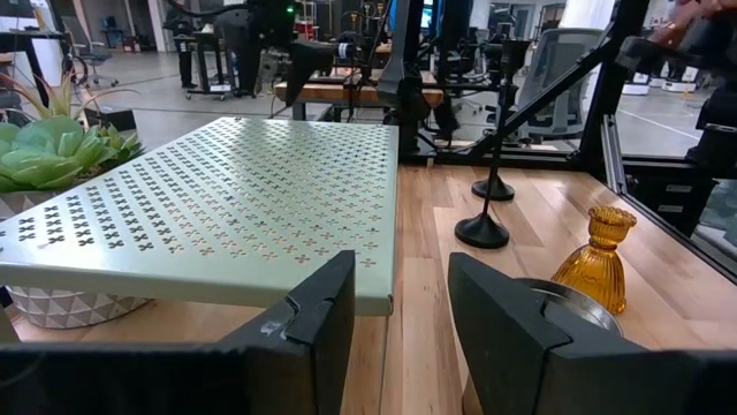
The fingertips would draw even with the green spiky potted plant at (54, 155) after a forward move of 18.4 centimetres.
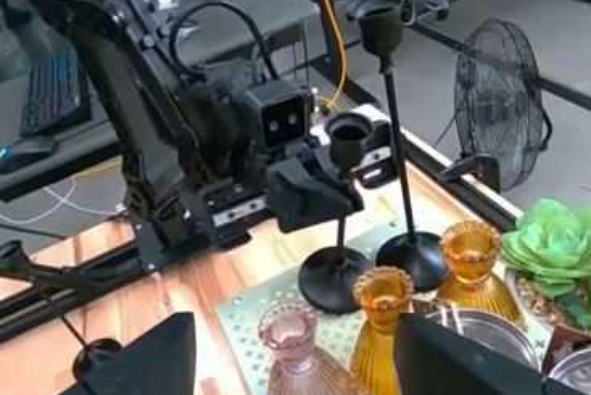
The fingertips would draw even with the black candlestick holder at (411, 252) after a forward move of 31.9 centimetres.
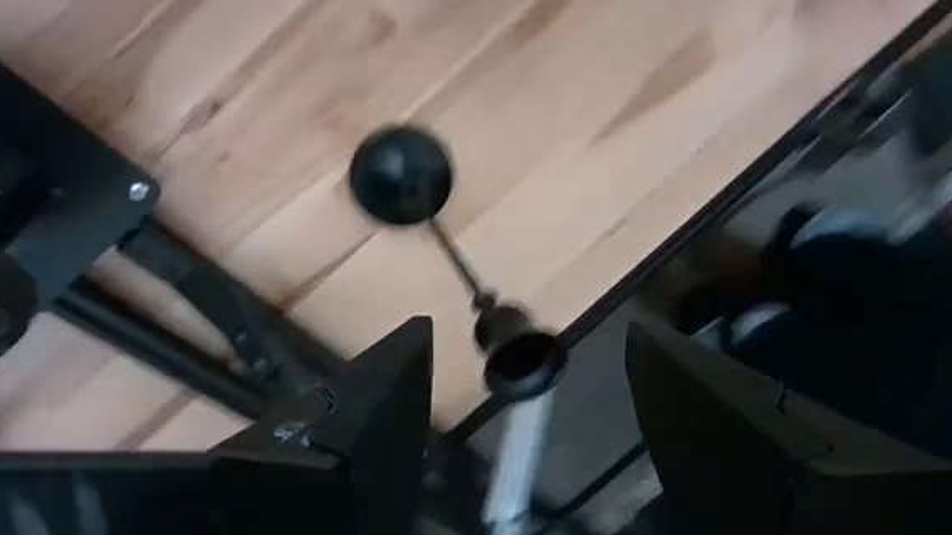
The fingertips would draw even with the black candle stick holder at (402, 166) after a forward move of 25.3 centimetres.
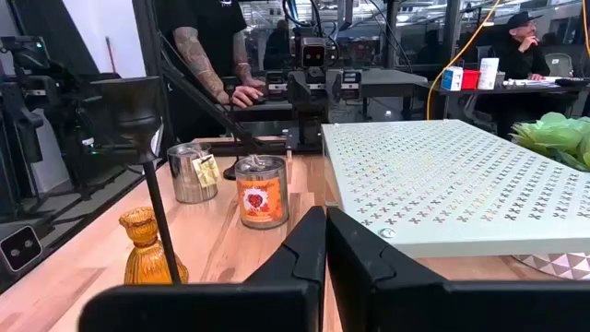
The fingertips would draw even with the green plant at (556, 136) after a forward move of 21.4 centimetres.
